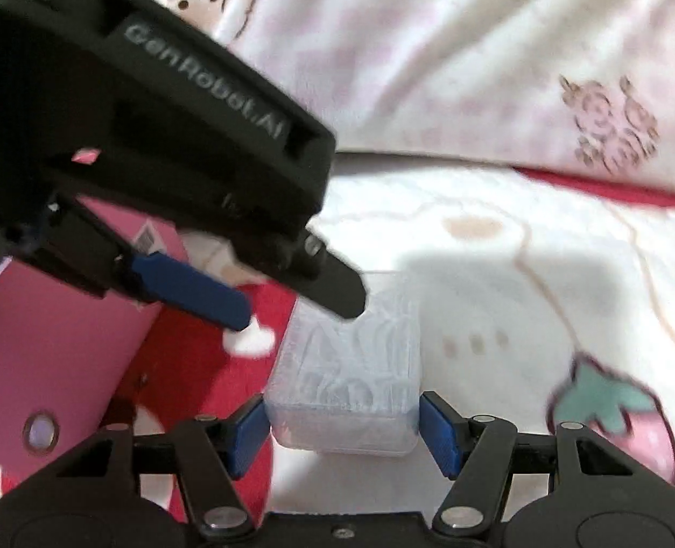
What's the distance from my viewpoint to pixel column 443, row 76, in inches? Answer: 9.7 inches
Can you estimate how far pixel column 448, row 433 is from pixel column 473, row 14, in inches? Answer: 10.2 inches
Estimate depth: pixel column 232, row 184. Report lengths in inches. Answer: 2.9 inches
